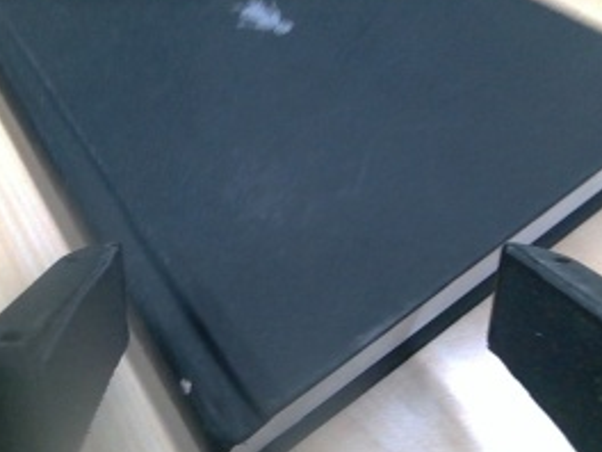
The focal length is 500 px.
Which is farther away in this picture, the point at [338, 325] or the point at [534, 151]?
[A] the point at [338, 325] [B] the point at [534, 151]
Answer:
[B]
What's the extra depth of the point at [498, 149] beyond the point at [375, 304], in cm? A rough figure will do.
Answer:
2 cm
depth of the point at [210, 265]
[A] 2 cm [B] 6 cm [C] 12 cm [D] 3 cm
Answer:
[C]
Depth estimate for the point at [498, 229], please.
[A] 12 cm [B] 6 cm
Answer:
[A]
How far away from the viewer does the point at [502, 156] sit?
[A] 13 cm [B] 26 cm [C] 3 cm [D] 6 cm
Answer:
[A]
